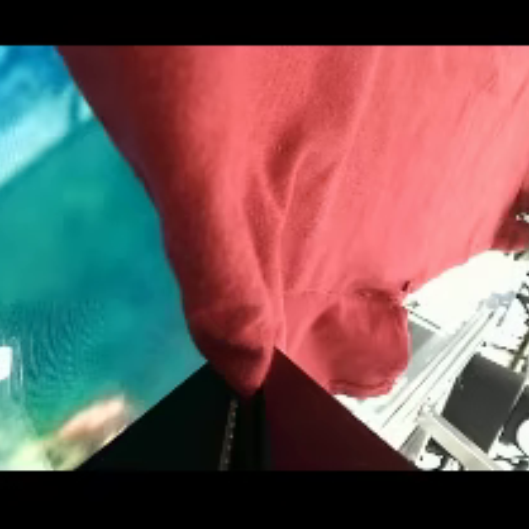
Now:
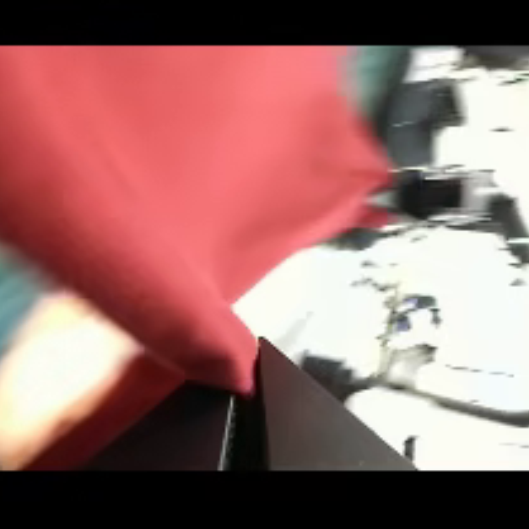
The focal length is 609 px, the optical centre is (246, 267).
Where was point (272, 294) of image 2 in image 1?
[471, 284]
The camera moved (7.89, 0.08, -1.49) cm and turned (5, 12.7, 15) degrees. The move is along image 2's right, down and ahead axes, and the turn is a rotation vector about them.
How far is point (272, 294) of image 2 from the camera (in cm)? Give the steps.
In image 1: (471, 284)
Lens distortion: small
Without the rotation = (471, 284) rotated by (-5, -12.7, -15) degrees = (332, 296)
Parallax in x = 332 - 272 = 60 px
Pixels from centre = 332 - 246 = 86 px
Depth = (focal length * move right - pixels from centre * move ahead) / parallax = (609 * 7.89 - 86 * (-1.49)) / 60 = (4805.01 - (-128.14)) / 60 = 4933.15 / 60 = 82.2 cm
